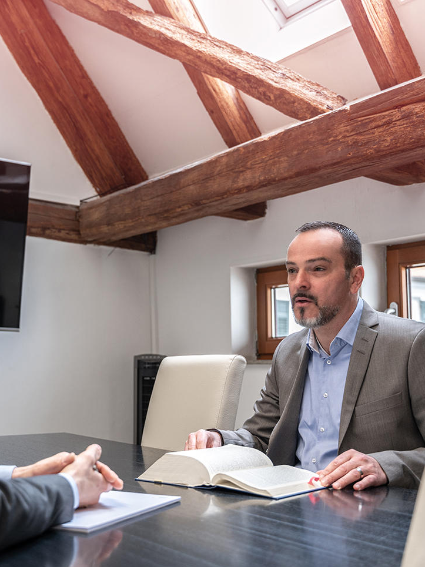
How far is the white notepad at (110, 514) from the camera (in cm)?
118.7
